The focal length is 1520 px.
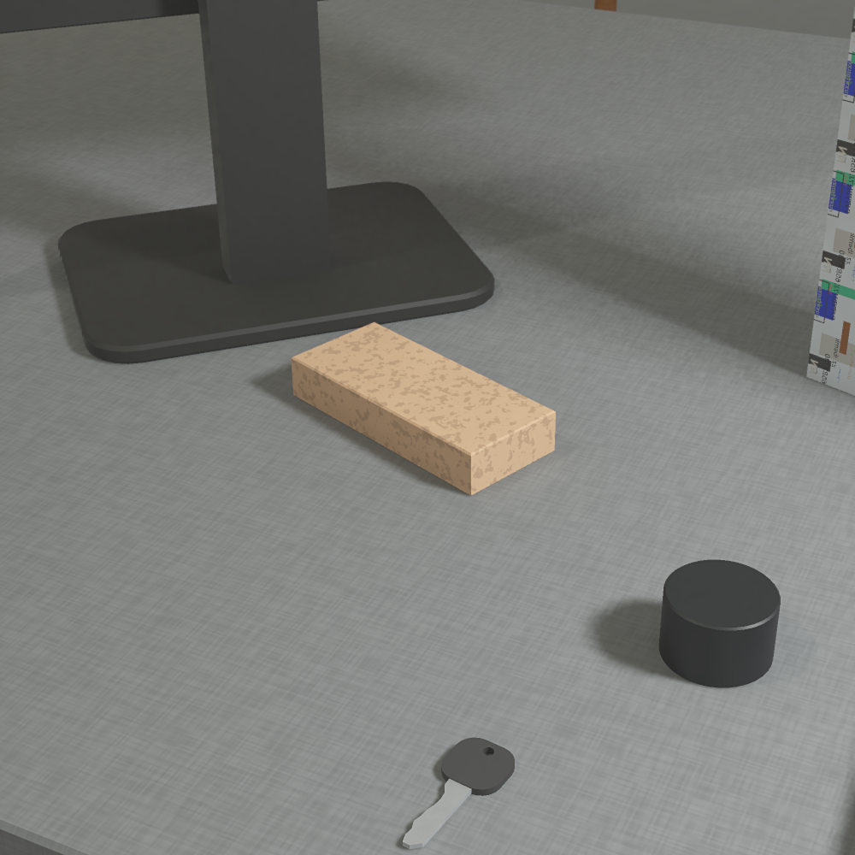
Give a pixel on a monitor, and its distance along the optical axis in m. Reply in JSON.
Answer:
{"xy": [262, 209], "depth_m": 0.797}

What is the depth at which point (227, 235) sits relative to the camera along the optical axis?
0.800m

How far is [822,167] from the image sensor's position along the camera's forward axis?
97.2cm

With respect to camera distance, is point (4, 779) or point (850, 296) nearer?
point (4, 779)

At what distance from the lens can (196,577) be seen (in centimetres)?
60.6

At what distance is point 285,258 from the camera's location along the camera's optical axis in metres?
0.815

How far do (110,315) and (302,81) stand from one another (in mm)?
155

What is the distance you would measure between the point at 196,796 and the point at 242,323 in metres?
0.324

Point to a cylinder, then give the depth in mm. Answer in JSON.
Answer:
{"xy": [719, 623], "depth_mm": 532}

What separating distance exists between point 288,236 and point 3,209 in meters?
0.225

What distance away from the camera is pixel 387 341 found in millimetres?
730

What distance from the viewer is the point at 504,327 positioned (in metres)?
0.787

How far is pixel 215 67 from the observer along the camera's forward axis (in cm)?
75.2

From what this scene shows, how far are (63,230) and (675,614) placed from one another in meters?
0.509

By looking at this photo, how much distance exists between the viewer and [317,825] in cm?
49.0

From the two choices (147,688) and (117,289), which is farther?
(117,289)

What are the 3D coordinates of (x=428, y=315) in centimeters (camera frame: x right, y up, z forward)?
(0.1, 5.9, 79.8)

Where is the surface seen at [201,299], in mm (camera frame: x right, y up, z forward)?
(-119, 67, 798)
